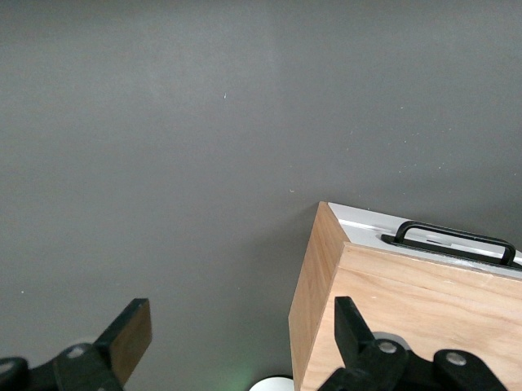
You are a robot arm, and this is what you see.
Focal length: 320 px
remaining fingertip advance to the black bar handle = 0.265 m
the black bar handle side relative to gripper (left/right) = right
